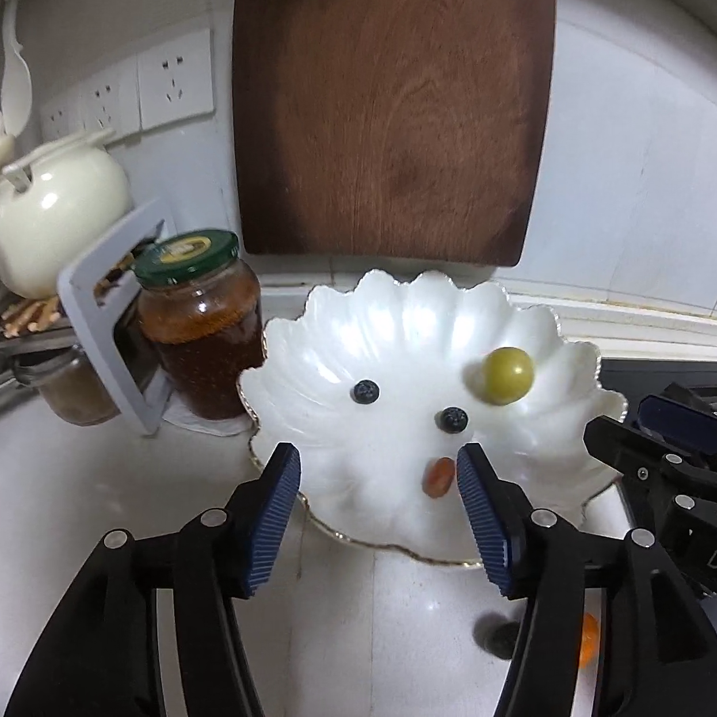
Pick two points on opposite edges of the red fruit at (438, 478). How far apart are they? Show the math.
Physical size ≈ 3.1 cm
Edges: (433, 499), (444, 456)
Size in pixels = sqrt((444 - 433)^2 + (499 - 456)^2) = 44 px
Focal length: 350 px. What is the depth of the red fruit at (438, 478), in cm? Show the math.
Depth = focal length * physical size / size in pixels = 350 * 3.1 / 44 = 24.7 cm
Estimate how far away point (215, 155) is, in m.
0.27
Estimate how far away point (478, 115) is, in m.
0.23
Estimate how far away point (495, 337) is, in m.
0.34
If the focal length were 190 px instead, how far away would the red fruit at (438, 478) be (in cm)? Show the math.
Depth = focal length * physical size / size in pixels = 190 * 3.1 / 44 = 13.4 cm
